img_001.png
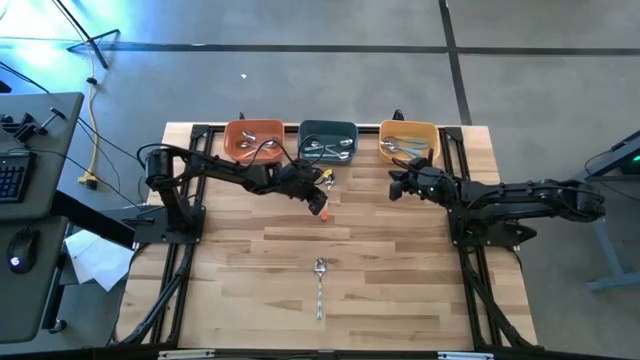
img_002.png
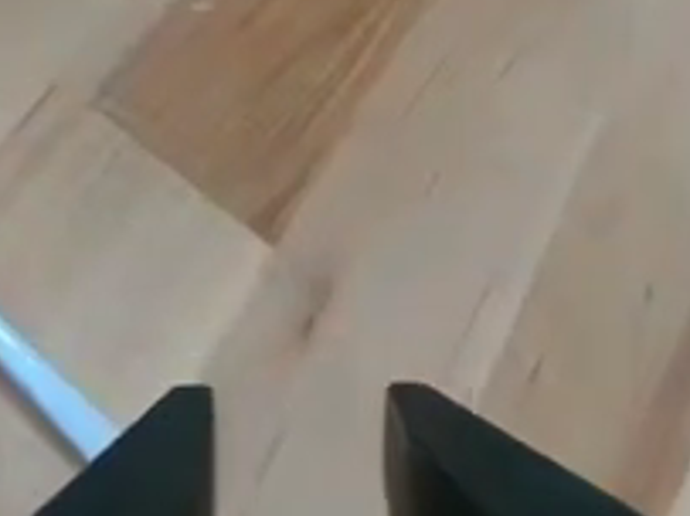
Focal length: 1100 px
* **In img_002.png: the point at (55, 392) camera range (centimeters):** 15
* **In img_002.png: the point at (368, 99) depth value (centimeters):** 20
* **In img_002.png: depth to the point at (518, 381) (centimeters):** 20
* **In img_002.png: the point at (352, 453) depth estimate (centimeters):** 18
